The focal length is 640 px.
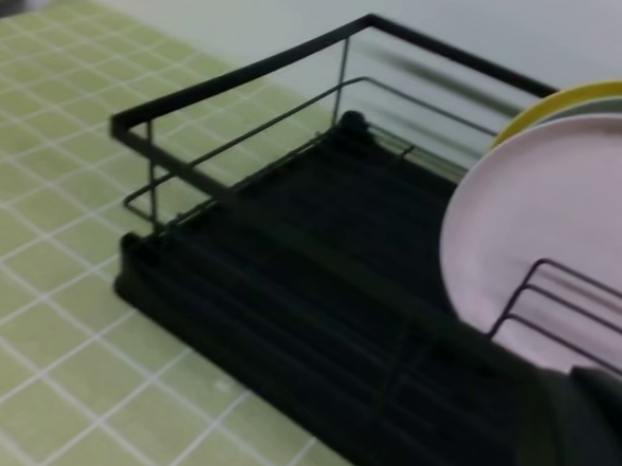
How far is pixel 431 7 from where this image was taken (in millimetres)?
560

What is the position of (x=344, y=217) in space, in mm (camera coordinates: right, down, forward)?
(28, -13, 536)

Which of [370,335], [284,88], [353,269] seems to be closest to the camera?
[353,269]

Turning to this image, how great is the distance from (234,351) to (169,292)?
0.062 m

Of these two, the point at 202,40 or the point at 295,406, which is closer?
the point at 295,406

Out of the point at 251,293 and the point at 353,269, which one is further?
the point at 251,293

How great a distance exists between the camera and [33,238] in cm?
46.7

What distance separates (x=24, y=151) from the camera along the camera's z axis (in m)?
0.543

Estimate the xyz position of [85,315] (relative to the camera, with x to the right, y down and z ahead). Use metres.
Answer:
(-0.148, 0.054, 0.421)

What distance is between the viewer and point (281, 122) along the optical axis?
0.648 metres

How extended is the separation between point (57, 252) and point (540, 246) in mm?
329

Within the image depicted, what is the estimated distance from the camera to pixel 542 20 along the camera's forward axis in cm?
51.4

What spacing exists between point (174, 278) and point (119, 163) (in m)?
0.159

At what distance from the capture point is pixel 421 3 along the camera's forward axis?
1.846 ft

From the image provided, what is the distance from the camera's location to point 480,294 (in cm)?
42.4

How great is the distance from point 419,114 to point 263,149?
0.518 ft

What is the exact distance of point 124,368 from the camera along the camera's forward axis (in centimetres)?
39.5

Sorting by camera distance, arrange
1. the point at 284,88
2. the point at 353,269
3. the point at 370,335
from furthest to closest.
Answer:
1. the point at 284,88
2. the point at 370,335
3. the point at 353,269

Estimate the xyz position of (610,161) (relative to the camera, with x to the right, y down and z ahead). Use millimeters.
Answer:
(171, -41, 371)

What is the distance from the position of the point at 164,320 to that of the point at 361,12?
357 millimetres

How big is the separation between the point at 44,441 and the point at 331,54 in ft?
1.535

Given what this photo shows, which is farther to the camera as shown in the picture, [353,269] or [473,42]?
[473,42]

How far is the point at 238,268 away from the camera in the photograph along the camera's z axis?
0.468 m
